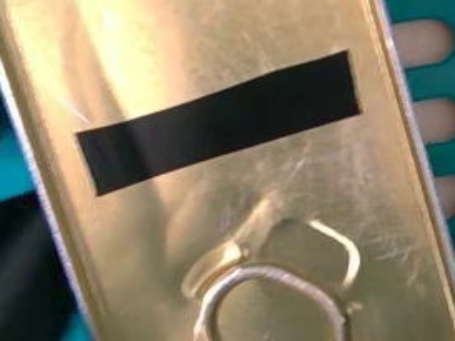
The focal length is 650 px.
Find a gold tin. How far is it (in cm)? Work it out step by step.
Location: (185, 29)
Endpoints: (50, 216), (410, 113)
Span in pixels = √((410 - 50)² + (216 - 113)²) = 374 px
True span ≈ 5.6 cm
Depth = focal length × true span / span in pixels = 650 × 5.6 / 374 = 9.7 cm
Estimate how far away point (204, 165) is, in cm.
9.8
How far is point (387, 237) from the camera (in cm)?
10.1
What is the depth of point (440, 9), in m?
0.15
